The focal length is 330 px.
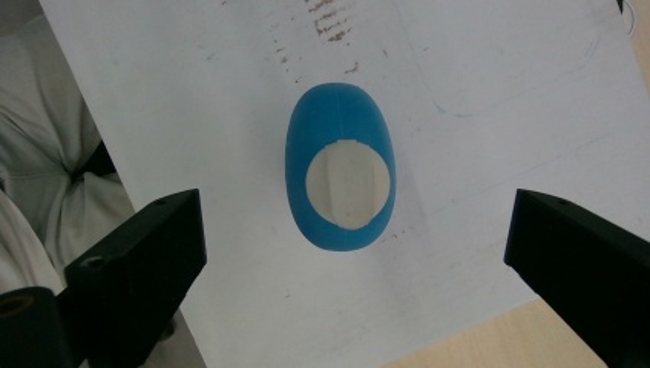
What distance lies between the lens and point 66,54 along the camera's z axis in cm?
30.3

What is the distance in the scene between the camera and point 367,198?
12.4 cm

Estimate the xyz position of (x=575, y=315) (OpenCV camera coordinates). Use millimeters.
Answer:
(59, 31, 77)

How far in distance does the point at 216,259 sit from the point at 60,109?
0.330 m

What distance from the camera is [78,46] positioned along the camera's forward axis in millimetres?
303

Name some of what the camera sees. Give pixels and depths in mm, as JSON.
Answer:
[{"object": "bottle", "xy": [341, 166], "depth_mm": 126}]

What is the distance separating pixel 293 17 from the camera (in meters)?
0.308

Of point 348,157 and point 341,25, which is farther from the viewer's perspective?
point 341,25

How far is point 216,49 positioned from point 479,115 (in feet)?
0.838

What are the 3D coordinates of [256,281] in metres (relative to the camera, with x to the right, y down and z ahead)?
(-0.065, 0.094, 0.320)

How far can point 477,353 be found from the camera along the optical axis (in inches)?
13.38

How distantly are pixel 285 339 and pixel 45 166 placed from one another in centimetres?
39.9

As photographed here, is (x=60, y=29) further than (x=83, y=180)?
No

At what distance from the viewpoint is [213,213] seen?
0.315 metres

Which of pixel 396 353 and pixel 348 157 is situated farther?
pixel 396 353

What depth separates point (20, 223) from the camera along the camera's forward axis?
1.297 feet

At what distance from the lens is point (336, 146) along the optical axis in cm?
13.1

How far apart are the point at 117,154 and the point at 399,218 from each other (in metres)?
0.273
